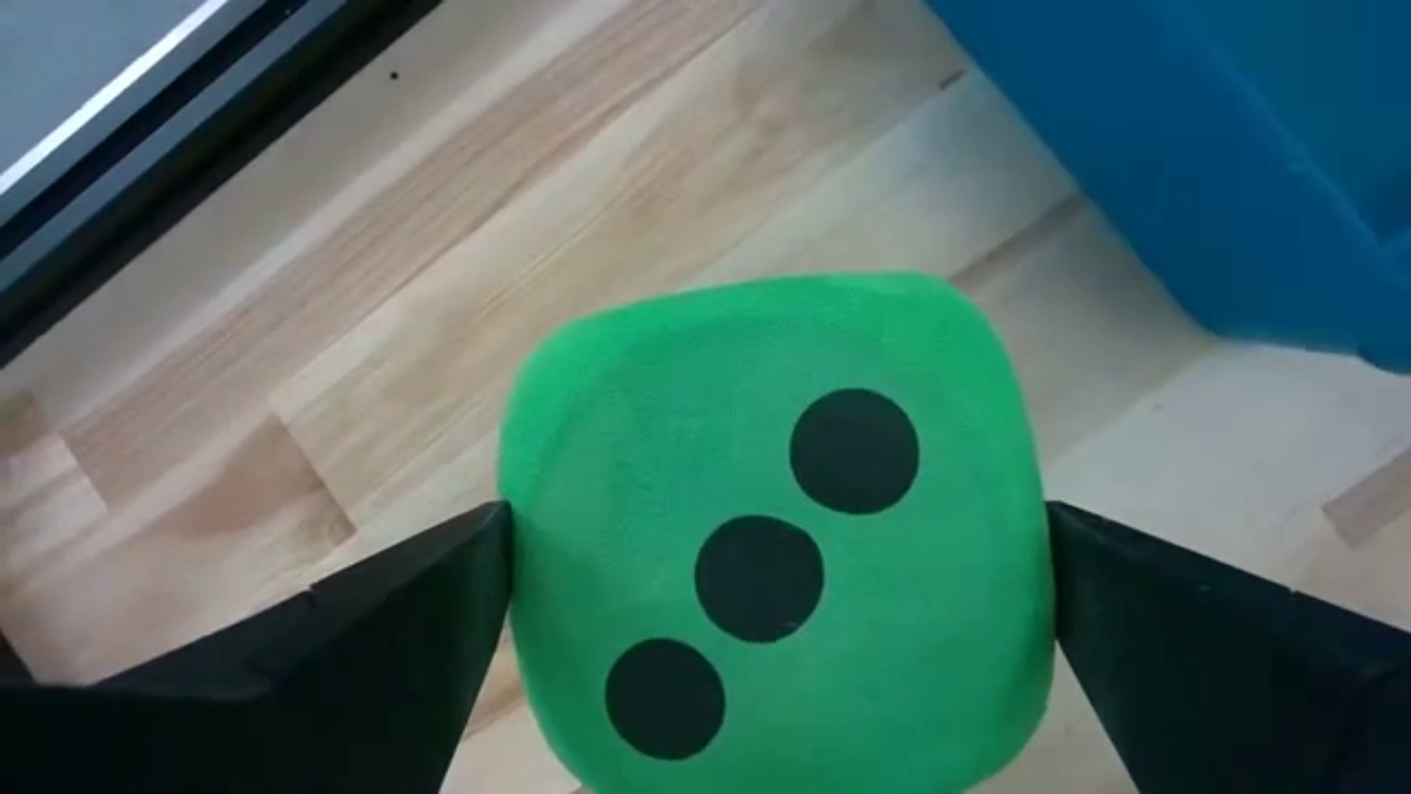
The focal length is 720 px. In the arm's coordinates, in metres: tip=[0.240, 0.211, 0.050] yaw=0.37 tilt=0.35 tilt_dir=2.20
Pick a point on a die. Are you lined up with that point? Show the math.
Die: at (768, 561)
Spot straight below the gripper: (777, 527)
Offset right in the image ~ -0.002 m
Offset up in the image ~ -0.002 m
Image right, in the arm's axes = (cos(yaw), sin(yaw)) = (cos(0.37), sin(0.37)) = (0.932, 0.362)
Image up, in the arm's axes = (-sin(yaw), cos(yaw)) = (-0.362, 0.932)
Move = offset right * image right + offset up * image up = -0.002 * (0.932, 0.362) + (-0.002) * (-0.362, 0.932) = (-0.001, -0.003) m
New position = tip + move = (0.240, 0.211) + (-0.001, -0.003) = (0.239, 0.208) m
Distance to move = sqrt((-0.001)**2 + (-0.003)**2) = 0.003 m
Lined up (within 0.02 m)? 0.003 < 0.02, so yes
